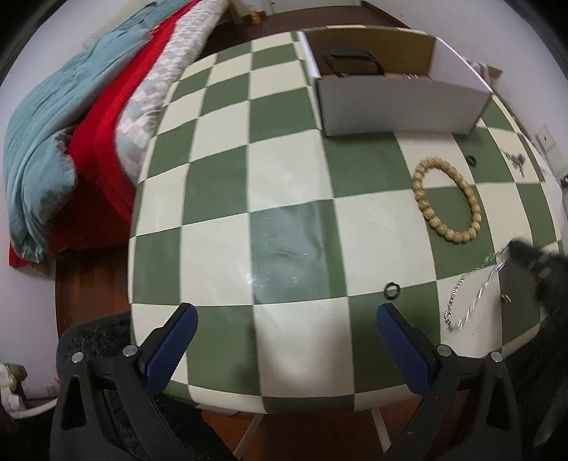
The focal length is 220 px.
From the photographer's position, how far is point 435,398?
0.04 meters

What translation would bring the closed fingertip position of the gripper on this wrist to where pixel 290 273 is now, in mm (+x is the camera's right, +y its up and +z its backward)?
(4, 9, -37)

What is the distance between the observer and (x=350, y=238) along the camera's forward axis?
16.4cm

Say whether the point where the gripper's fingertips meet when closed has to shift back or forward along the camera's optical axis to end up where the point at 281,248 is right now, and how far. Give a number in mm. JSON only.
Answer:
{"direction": "forward", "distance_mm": 44}

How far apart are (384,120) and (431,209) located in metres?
0.09

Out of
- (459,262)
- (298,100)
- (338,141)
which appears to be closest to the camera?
(459,262)

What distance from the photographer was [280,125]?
8.16 inches

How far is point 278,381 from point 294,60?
1.271 feet

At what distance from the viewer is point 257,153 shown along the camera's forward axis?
0.668 ft

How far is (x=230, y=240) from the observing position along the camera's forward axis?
186 millimetres

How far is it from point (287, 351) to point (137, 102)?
0.48 meters

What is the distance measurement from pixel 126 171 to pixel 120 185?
0.04m

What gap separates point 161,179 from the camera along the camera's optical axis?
228mm

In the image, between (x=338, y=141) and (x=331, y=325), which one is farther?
(x=338, y=141)

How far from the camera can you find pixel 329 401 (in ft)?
0.44

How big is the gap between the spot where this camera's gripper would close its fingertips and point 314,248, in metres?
0.05

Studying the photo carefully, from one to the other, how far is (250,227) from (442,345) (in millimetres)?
162

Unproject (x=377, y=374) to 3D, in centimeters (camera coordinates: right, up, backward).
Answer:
(7.0, -10.2, -13.3)

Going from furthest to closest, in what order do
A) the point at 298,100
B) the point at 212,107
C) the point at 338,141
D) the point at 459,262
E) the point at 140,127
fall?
the point at 140,127, the point at 212,107, the point at 298,100, the point at 338,141, the point at 459,262

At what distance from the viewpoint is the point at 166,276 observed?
19.3cm

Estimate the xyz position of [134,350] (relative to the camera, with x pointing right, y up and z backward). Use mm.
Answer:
(-60, -43, -62)

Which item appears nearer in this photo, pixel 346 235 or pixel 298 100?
pixel 346 235

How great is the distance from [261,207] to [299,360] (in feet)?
0.43

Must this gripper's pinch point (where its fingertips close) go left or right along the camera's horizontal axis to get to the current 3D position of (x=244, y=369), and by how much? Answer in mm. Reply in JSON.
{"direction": "left", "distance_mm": 34}

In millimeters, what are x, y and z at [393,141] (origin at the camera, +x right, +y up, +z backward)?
(104, 95, -175)

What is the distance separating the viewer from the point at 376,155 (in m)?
0.18

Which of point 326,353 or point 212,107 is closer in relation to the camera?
point 326,353
